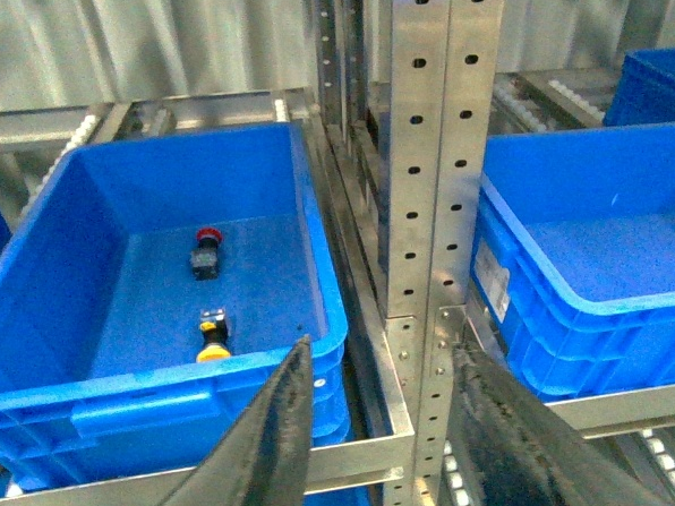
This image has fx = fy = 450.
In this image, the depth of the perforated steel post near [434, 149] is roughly 40.2 cm.
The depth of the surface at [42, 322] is 49.8 cm.
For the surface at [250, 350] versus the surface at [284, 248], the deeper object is the surface at [284, 248].
